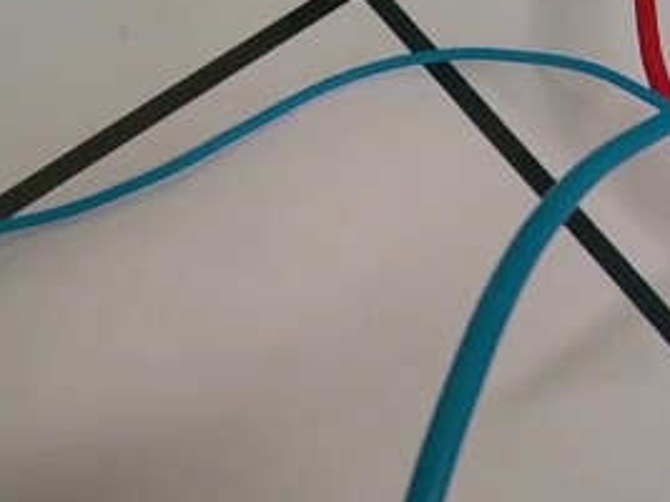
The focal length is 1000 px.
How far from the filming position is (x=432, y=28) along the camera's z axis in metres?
0.16

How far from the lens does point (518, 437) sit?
0.458 feet

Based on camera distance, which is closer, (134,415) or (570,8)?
(134,415)

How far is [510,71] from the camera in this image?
0.521ft

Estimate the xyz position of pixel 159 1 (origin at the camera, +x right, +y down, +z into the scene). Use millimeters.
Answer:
(-28, -40, 159)

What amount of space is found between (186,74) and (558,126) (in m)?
0.06

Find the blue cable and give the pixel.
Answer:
(473, 352)

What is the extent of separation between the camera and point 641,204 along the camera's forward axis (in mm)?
153

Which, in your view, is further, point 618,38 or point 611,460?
point 618,38

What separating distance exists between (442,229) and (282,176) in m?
0.03

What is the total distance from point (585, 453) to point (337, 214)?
0.05 meters

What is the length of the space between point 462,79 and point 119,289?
0.206 ft

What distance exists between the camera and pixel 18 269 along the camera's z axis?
0.14 meters

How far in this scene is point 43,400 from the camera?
5.41 inches

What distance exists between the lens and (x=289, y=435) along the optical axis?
0.452 ft

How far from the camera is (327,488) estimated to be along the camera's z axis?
136mm

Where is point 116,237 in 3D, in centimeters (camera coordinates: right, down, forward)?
(-3.2, -0.2, 14.6)
